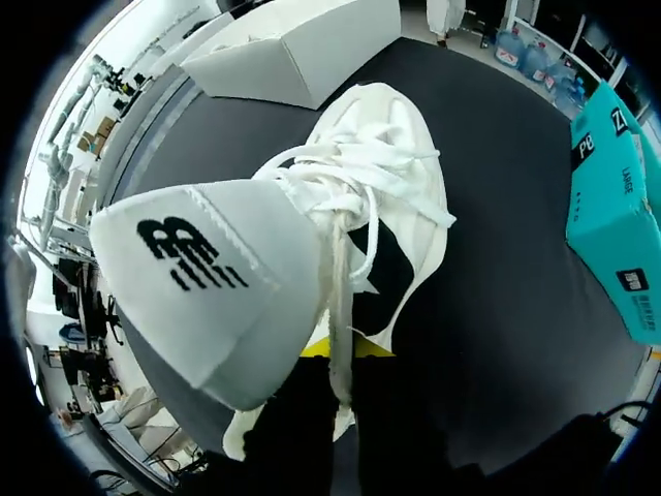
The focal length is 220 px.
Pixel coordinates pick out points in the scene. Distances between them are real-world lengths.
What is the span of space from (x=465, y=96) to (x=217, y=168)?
16.44 inches

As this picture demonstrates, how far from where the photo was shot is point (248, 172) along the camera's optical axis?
279 millimetres

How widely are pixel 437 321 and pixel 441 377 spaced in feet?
0.213

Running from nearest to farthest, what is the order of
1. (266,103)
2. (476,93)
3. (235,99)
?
(476,93)
(266,103)
(235,99)

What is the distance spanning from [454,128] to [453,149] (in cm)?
3.8

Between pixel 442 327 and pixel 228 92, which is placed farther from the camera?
pixel 228 92

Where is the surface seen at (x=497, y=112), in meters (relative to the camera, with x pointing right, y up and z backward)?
(0.231, 0.217, -0.217)

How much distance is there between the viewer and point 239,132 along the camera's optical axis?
0.302 m

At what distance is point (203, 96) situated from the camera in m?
0.375

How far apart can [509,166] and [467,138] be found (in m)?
0.067

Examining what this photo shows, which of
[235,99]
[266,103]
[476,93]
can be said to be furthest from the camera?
[235,99]

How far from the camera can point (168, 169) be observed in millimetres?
347

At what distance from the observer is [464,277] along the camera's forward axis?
20.2 cm

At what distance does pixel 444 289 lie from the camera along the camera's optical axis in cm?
20.5

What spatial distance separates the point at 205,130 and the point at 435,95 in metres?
0.444

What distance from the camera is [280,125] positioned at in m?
0.282

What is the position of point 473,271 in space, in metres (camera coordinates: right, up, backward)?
(0.134, -0.018, -0.201)

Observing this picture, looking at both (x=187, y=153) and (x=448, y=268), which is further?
(x=187, y=153)

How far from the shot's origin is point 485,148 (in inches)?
8.46

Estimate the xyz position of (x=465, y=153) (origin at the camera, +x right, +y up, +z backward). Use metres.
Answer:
(0.148, 0.125, -0.220)

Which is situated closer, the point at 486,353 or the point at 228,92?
the point at 486,353

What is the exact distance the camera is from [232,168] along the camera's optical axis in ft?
0.946

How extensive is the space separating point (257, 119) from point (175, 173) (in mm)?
228
